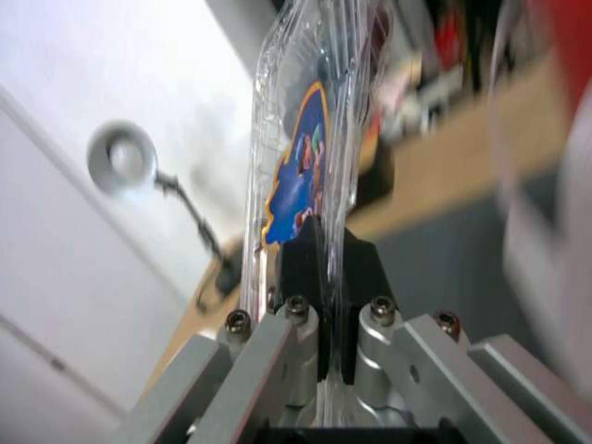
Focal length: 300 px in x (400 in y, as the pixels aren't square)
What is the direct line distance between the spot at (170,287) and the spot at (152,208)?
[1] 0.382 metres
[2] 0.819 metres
1
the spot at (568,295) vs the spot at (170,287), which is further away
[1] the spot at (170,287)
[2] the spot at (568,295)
1
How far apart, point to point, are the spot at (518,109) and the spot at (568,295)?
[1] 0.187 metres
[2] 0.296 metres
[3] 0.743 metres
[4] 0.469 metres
2
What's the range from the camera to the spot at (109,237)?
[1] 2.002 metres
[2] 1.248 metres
2
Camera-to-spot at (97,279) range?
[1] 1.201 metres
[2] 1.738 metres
1
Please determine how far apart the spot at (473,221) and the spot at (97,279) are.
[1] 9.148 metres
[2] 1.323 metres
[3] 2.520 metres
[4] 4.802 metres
2
